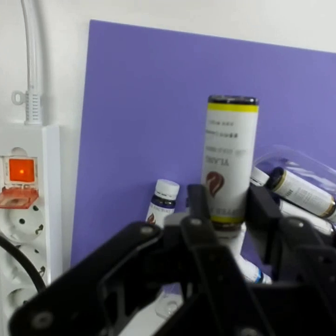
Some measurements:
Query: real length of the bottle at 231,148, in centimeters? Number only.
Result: 6.3
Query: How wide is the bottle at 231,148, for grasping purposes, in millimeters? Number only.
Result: 23
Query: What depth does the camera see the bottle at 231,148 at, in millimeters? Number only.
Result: 155
